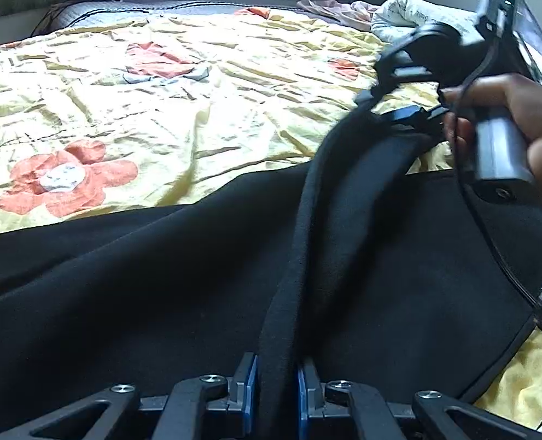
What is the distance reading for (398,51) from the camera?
0.300m

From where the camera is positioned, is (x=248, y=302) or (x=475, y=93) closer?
(x=248, y=302)

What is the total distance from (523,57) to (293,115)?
214 millimetres

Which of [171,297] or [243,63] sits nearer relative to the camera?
[171,297]

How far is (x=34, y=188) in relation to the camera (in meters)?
0.240

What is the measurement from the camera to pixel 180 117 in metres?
0.341

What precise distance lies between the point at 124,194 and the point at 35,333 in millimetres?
119

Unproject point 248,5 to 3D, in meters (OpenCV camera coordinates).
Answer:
(-0.080, -0.737, 1.259)

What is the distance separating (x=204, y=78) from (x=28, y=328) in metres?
0.353

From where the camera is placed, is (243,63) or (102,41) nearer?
(243,63)

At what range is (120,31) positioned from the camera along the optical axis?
2.042ft

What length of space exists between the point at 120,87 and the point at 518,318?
1.322 ft

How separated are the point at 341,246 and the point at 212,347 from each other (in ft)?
0.287

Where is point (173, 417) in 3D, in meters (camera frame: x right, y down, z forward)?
(-0.021, 0.042, 0.078)

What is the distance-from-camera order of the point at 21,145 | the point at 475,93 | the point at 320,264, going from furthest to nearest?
the point at 21,145, the point at 475,93, the point at 320,264

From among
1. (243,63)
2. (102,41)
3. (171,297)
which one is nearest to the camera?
(171,297)

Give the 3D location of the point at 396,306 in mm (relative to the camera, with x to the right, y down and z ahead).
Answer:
(64, 43, 198)

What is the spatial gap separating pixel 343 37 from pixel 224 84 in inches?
15.78

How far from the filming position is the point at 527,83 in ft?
0.707

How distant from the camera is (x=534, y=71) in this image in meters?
0.234

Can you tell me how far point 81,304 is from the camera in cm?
15.5

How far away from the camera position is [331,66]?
0.553 metres

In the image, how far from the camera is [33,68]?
443mm
